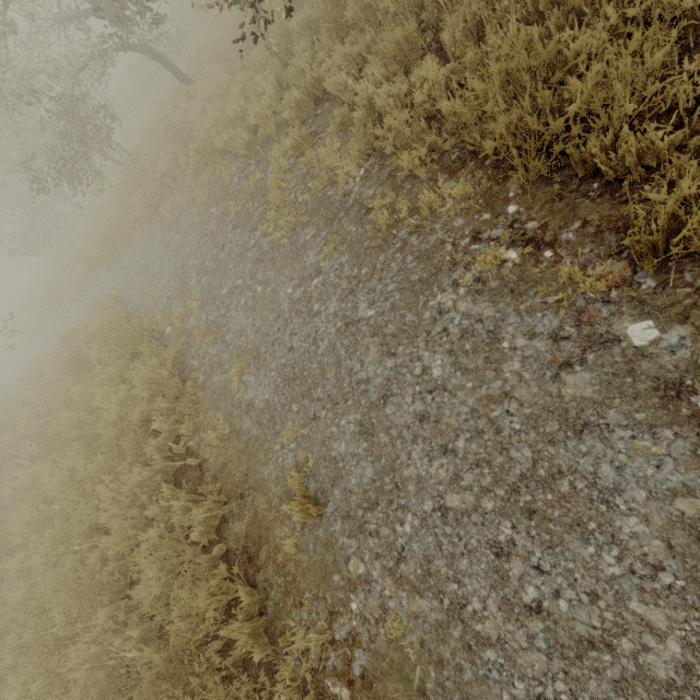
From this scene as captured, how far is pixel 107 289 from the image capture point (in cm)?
1132

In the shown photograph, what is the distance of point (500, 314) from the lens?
2.68m

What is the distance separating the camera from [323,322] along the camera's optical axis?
13.0 ft

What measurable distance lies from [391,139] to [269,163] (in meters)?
3.70

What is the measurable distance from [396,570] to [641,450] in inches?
67.4

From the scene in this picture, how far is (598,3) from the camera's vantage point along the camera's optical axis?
111 inches

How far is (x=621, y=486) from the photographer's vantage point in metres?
1.90

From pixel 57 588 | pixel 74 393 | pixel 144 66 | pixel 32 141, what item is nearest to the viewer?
pixel 57 588

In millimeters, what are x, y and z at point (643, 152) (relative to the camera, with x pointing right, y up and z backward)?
(1957, 1315, -2332)

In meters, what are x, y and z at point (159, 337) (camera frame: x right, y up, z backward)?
(-3.79, 0.25, -6.96)

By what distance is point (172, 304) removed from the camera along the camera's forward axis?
7160 millimetres

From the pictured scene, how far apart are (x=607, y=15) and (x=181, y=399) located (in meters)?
5.91

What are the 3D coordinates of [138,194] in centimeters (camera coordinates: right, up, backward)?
(-660, 486, -1091)

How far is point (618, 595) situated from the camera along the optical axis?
69.1 inches

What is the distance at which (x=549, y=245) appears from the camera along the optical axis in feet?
8.64

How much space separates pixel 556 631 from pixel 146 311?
8820 mm

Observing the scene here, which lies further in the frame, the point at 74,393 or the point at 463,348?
the point at 74,393

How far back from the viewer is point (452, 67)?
359 centimetres

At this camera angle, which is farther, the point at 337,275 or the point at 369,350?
the point at 337,275

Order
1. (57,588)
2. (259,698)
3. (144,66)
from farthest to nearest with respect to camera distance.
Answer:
(144,66)
(57,588)
(259,698)

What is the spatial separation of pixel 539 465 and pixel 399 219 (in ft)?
9.02

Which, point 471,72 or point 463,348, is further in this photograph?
point 471,72

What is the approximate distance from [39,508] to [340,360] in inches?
274
